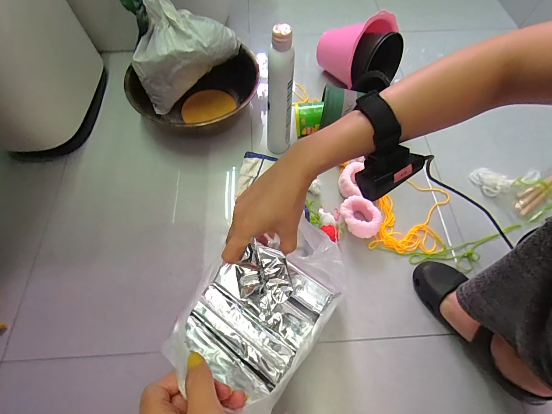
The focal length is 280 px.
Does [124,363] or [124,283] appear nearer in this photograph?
[124,363]

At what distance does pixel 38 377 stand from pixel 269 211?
0.470 metres

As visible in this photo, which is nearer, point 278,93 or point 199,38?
point 278,93

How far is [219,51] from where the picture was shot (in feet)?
1.941

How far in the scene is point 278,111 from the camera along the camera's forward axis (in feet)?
1.726

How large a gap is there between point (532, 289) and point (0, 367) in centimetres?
73.1

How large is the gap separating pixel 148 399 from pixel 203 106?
2.041ft

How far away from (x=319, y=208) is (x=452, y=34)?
2.452 ft

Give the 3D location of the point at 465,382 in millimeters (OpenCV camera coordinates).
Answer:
(295, 273, 442)

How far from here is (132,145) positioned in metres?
0.644

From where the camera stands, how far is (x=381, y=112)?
0.273 metres

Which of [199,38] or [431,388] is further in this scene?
[199,38]

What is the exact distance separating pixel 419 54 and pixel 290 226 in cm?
93.8

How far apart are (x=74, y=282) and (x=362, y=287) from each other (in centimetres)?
50.1

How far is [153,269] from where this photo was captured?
510 mm

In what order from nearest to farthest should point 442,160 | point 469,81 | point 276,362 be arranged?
point 469,81, point 276,362, point 442,160

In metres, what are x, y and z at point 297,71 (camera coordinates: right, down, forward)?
(0.067, -0.417, 0.872)

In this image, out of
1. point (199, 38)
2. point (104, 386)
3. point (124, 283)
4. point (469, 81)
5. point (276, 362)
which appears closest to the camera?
point (469, 81)

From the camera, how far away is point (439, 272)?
0.485 m

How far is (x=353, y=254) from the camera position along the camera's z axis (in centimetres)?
53.0

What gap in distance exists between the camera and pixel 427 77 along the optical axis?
0.270m

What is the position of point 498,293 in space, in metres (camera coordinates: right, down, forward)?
(0.265, 0.103, 0.338)

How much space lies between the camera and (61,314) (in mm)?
470
